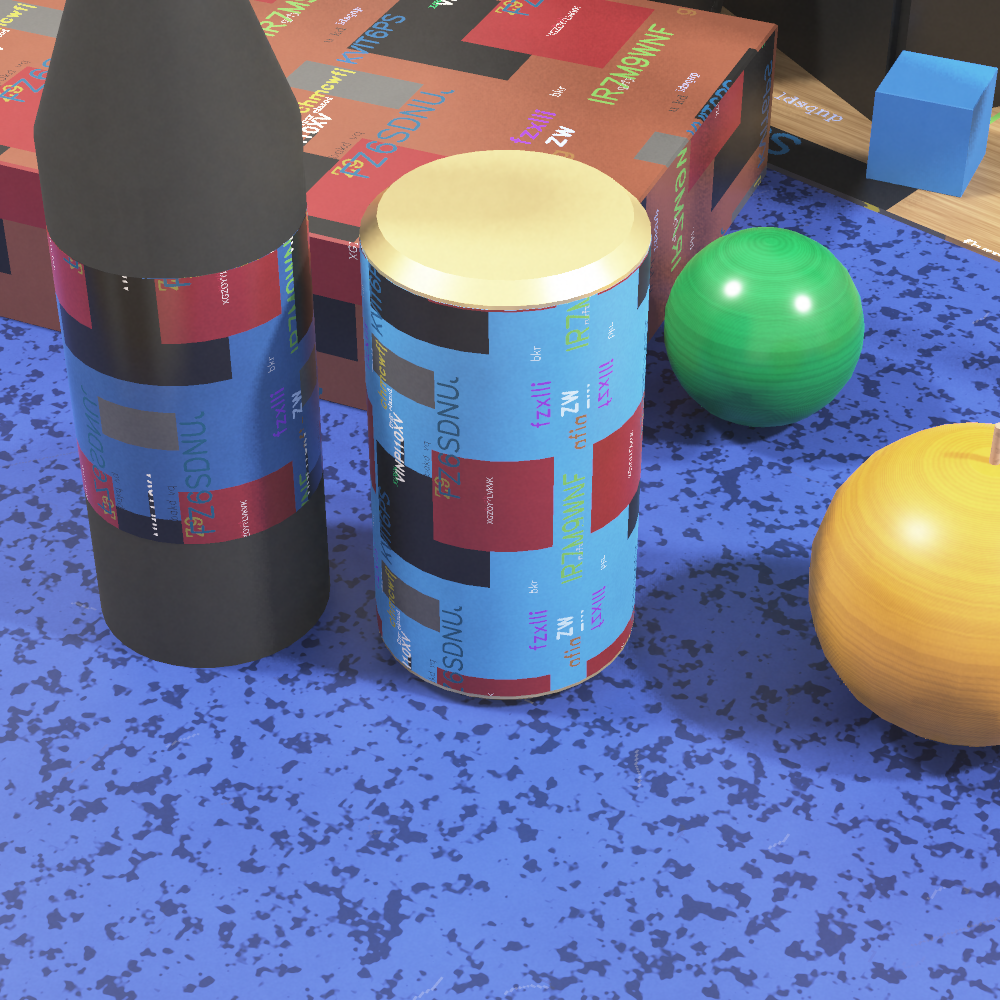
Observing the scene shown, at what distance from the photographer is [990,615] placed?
0.495 meters

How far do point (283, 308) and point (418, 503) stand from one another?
55 mm

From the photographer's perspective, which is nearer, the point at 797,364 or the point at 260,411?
the point at 260,411

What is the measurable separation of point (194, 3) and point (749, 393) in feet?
0.692

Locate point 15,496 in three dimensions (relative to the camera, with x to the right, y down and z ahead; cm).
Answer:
(-13.5, -0.1, 62.1)

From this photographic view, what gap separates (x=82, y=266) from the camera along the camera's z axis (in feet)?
1.638

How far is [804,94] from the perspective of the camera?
2.646 ft

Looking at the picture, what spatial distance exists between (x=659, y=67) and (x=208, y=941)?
0.335 metres

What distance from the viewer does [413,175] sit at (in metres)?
0.516

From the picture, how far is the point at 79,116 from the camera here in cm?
48.0

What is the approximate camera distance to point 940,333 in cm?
68.5

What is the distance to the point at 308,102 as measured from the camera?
68.5cm

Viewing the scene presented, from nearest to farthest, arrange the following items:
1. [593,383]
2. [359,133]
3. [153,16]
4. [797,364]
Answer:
[153,16]
[593,383]
[797,364]
[359,133]

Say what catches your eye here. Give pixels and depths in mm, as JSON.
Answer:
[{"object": "can", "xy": [505, 418], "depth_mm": 497}, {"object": "block", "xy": [931, 123], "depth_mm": 736}]

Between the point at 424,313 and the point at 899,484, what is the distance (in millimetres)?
117

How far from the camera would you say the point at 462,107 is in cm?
68.2

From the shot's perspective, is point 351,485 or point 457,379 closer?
point 457,379

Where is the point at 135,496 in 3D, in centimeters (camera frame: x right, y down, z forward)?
(-8.7, -0.1, 53.4)
